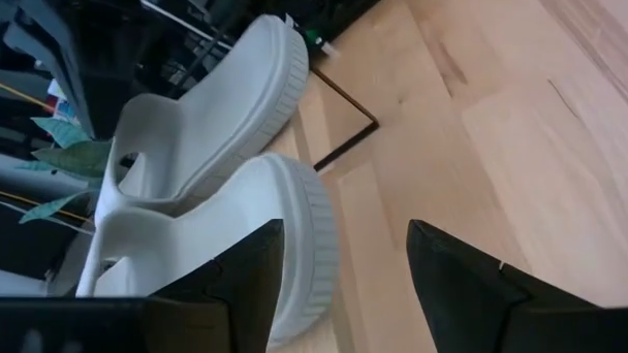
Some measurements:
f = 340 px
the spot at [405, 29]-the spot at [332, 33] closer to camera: the spot at [405, 29]
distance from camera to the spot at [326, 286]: 13 cm
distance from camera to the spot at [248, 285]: 7 cm
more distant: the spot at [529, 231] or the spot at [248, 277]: the spot at [529, 231]
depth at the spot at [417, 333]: 26 cm
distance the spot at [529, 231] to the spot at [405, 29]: 24 cm
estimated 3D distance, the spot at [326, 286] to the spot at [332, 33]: 39 cm
